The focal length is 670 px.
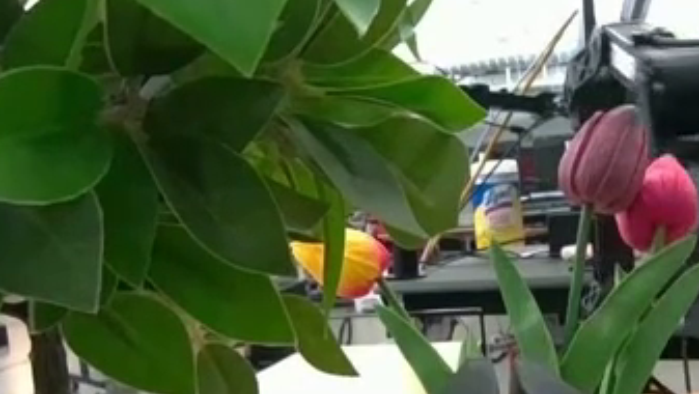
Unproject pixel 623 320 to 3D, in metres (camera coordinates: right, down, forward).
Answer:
(0.118, 0.053, 0.274)

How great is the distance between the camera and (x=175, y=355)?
0.12 m

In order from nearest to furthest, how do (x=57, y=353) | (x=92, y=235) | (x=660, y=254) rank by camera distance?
(x=92, y=235)
(x=57, y=353)
(x=660, y=254)

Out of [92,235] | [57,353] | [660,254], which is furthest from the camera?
[660,254]

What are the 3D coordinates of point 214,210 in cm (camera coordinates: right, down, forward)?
(-2.0, 0.2, 10.6)

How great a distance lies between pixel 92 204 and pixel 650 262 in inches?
9.67

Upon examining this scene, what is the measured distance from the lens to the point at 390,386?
0.55 metres

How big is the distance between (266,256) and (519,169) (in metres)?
1.28

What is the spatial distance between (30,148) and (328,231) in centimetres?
7.3

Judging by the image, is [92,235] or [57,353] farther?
[57,353]

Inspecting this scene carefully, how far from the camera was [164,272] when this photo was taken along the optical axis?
0.11 metres

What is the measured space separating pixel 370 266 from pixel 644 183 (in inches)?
5.28

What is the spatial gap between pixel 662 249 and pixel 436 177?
0.19 metres

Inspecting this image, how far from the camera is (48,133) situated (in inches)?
3.62

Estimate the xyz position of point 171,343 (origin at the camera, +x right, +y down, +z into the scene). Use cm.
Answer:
(-3.2, 2.7, 12.6)

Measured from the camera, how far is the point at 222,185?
0.357 ft

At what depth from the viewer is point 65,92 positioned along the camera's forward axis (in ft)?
0.31

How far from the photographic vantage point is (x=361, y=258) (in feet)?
1.06

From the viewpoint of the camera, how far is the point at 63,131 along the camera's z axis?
0.10m

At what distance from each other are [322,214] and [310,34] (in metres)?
0.04

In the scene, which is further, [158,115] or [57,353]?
[57,353]

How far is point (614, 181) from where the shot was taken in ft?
0.93
